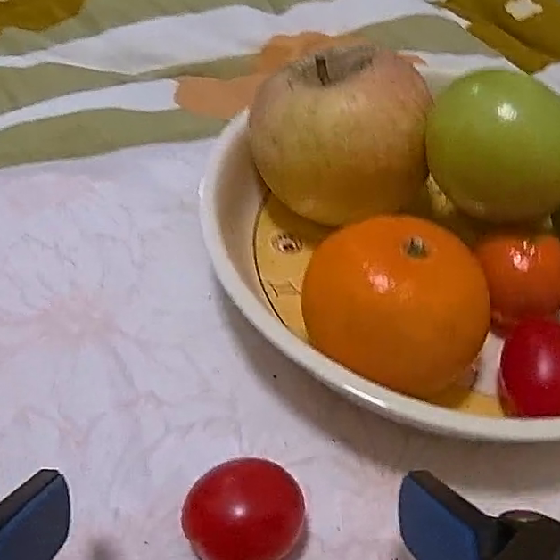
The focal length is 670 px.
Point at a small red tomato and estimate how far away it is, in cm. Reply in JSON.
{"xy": [242, 522], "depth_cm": 16.5}
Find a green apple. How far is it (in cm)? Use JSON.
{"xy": [504, 144], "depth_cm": 19.3}
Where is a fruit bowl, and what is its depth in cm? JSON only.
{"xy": [256, 243], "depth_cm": 25.0}
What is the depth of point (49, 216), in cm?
27.4
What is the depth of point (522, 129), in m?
0.191
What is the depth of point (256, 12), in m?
0.720
